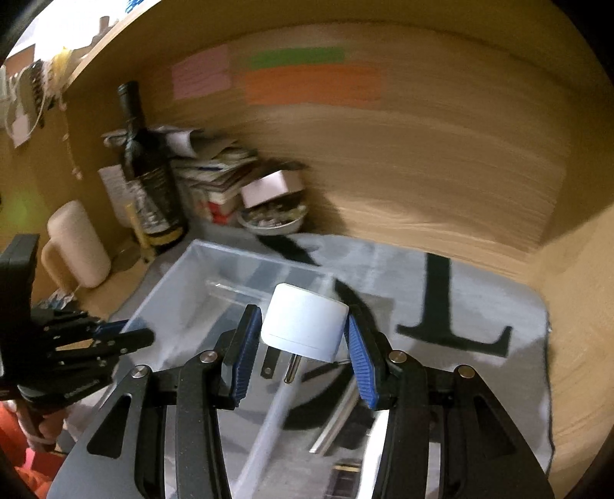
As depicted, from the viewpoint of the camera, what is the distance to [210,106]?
1.135ft

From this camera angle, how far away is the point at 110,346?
133 mm

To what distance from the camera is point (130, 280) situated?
1.075 ft

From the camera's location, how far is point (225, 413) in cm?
18.0

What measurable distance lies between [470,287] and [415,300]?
9.3cm

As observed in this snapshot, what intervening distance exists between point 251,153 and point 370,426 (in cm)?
41.1

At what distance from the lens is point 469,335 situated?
223 millimetres

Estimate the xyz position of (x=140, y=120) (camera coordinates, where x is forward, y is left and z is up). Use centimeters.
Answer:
(21.9, 20.7, 17.4)

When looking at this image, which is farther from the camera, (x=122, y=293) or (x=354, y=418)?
(x=122, y=293)

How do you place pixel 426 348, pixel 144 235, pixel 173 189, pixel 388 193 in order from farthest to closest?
pixel 144 235
pixel 388 193
pixel 173 189
pixel 426 348

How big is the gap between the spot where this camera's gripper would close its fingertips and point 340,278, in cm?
18.2

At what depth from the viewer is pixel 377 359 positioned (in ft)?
0.24

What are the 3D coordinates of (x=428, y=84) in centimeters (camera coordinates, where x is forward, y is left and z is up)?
(21.1, -16.3, 21.7)

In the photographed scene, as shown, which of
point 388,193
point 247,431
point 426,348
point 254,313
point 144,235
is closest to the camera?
point 254,313

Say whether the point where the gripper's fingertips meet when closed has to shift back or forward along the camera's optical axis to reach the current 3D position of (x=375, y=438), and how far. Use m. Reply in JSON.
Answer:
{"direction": "forward", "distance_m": 0.020}

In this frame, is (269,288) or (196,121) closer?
(269,288)

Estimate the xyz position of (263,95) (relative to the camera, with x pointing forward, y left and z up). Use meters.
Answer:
(0.306, 0.058, 0.249)

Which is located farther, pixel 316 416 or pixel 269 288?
pixel 269 288

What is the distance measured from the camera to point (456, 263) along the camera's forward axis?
0.30 metres

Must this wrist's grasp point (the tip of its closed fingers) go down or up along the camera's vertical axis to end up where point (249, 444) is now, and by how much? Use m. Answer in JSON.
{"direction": "down", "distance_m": 0.132}

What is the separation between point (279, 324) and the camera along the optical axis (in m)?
0.10

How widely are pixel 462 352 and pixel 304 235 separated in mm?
271

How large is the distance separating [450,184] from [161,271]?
17.60 inches

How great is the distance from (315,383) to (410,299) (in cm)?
15.6

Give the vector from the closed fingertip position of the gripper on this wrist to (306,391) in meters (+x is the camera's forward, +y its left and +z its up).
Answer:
(0.071, -0.005, -0.094)

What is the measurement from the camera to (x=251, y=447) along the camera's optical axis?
15.6 centimetres

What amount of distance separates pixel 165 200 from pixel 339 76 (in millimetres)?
292
